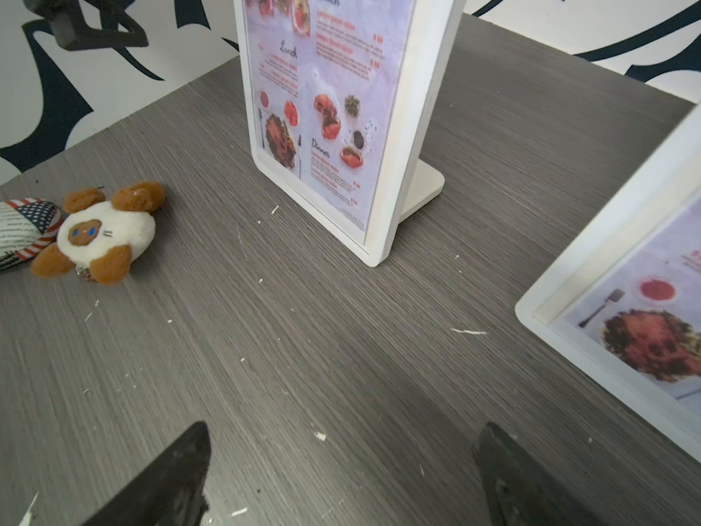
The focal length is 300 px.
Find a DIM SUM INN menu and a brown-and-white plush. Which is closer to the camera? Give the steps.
DIM SUM INN menu: pixel (326, 48), depth ≈ 17.8 cm
Brown-and-white plush: pixel (106, 232), depth ≈ 22.7 cm
Depths: 17.8 < 22.7
Answer: DIM SUM INN menu
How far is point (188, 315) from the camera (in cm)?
22.8
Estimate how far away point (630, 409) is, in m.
0.171
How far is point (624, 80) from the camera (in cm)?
31.8
